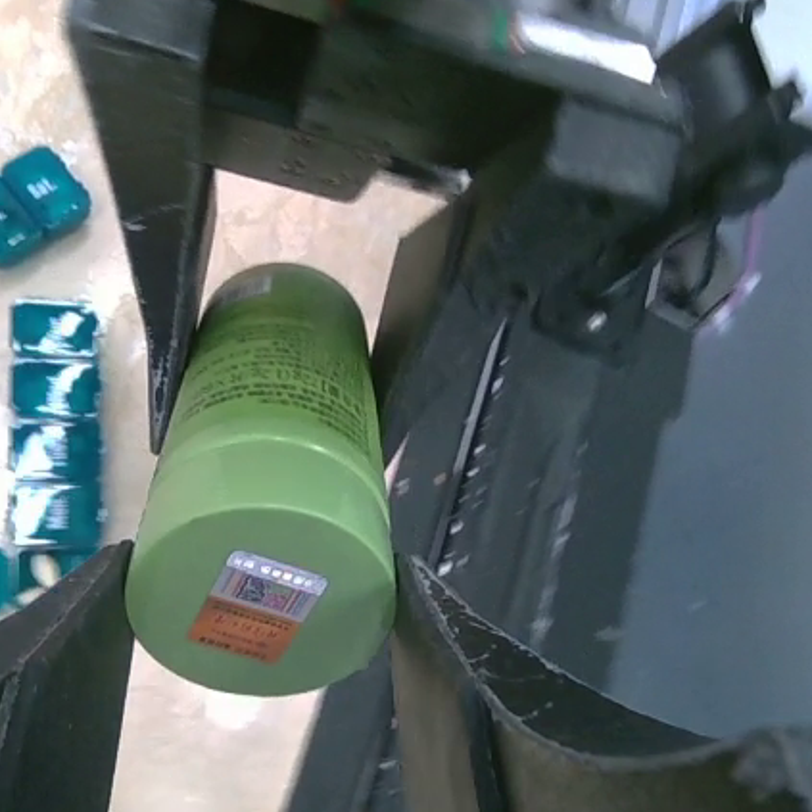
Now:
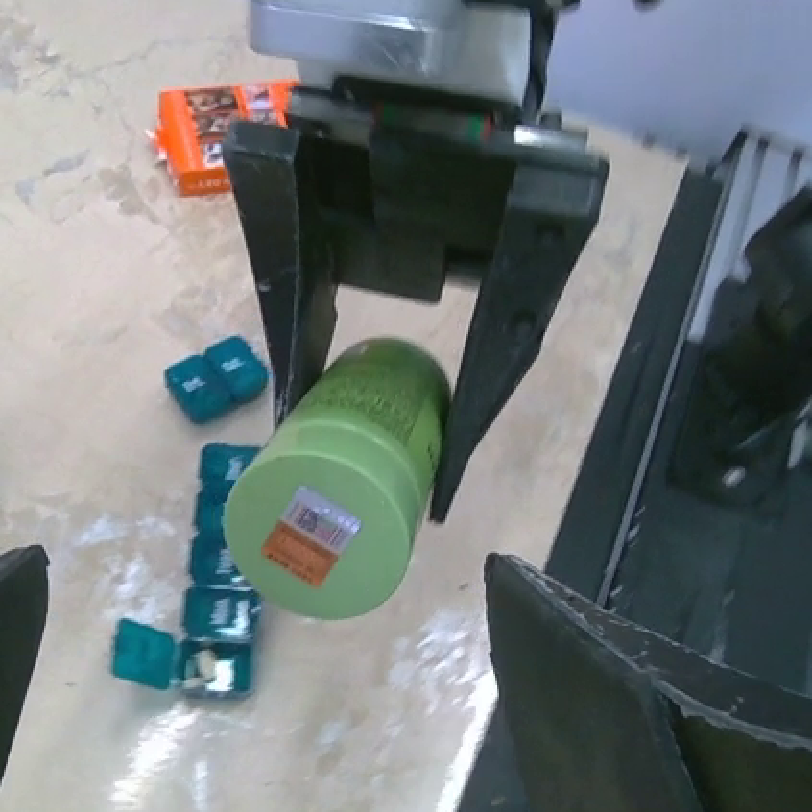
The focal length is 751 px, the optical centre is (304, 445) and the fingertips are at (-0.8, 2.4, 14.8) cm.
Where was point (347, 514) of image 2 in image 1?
[306, 573]
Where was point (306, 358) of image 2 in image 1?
[190, 313]
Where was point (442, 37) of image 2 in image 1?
out of view
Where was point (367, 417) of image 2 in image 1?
[317, 419]
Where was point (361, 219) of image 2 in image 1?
[274, 110]
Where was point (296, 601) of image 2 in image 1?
[241, 683]
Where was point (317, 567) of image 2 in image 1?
[272, 640]
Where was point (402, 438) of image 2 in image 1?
[363, 445]
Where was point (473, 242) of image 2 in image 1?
[434, 162]
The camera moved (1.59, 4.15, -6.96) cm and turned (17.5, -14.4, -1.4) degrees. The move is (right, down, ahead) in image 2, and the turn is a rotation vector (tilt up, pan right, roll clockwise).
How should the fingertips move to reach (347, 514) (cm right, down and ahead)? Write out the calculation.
In image 1: (306, 573)
Lens distortion: small
Without the rotation = (306, 573) rotated by (-17.5, 14.4, 1.4) degrees = (505, 844)
Shift in y = 844 − 514 = 330 px
Pixels from centre = 844 − 445 = 399 px
Depth = (focal length × move down − pixels from centre × move ahead) ÷ shift = (751 × 4.15 − 399 × (-6.96)) ÷ 330 = (3116.65 − (-2777.04)) ÷ 330 = 5893.69 ÷ 330 = 17.9 cm
Right of the camera = (x − centre x) × depth ÷ focal length = (347 − 304) × 17.9 ÷ 751 = 1.0 cm
Down from the camera = (y − centre y) × depth ÷ focal length = (514 − 445) × 17.9 ÷ 751 = 1.6 cm
Offset = (right, down, depth) − fingertips = (1.0, 1.6, 17.9) − (-0.8, 2.4, 14.8) = (1.8, -0.8, 3.1) cm
If I closed now, would that point be between the fingertips? no
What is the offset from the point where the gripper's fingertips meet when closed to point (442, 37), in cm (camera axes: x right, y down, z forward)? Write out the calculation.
In image 1: out of view, so can't triangulate
Depth by eye ≈ 14.0 cm
Right of the camera = (x − centre x) × depth ÷ focal length = (442 − 304) × 14.0 ÷ 751 = 2.6 cm
Down from the camera = (y − centre y) × depth ÷ focal length = (37 − 445) × 14.0 ÷ 751 = -7.6 cm
Offset = (right, down, depth) − fingertips = (2.6, -7.6, 14.0) − (-0.8, 2.4, 14.8) = (3.4, -10.0, -0.8) cm
If I closed now, would that point be between the fingertips? no
